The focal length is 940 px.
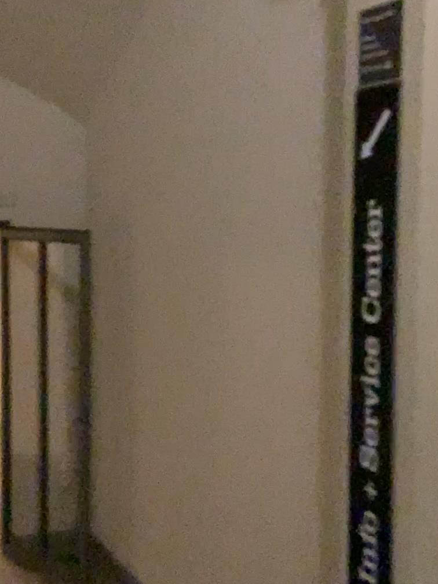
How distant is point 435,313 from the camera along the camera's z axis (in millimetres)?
2479

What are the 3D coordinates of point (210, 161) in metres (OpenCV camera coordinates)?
(-0.04, -0.62, 4.44)

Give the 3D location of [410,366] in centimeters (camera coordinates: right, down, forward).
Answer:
(50, 19, 246)

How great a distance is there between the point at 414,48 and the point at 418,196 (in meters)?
0.38

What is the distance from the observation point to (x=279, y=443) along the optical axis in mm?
3894

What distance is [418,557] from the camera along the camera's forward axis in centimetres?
255

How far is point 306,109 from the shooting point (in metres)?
3.62

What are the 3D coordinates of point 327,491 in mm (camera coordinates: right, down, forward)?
(411, 756, 3540)

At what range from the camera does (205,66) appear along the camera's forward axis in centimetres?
445

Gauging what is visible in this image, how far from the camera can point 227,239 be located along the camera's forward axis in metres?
4.28

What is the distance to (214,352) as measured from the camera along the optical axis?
14.6 ft

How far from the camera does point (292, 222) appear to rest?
3725 millimetres

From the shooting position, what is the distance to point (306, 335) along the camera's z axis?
3.65m
